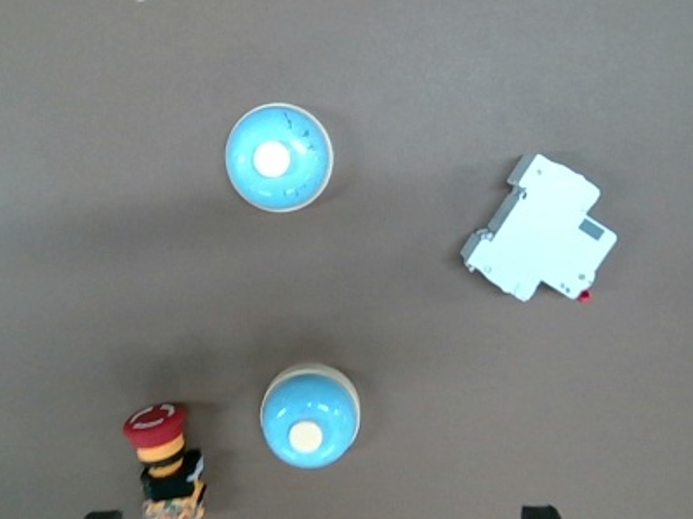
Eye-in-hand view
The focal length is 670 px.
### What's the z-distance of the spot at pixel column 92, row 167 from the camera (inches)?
16 inches.

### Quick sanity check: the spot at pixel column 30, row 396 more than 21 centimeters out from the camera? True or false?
True.

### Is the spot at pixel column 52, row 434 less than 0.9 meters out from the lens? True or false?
True.

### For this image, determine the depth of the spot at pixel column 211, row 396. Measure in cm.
44 centimeters.

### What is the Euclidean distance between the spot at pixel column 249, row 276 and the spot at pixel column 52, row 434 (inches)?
7 inches.

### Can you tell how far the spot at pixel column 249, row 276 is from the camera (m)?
0.43 meters.

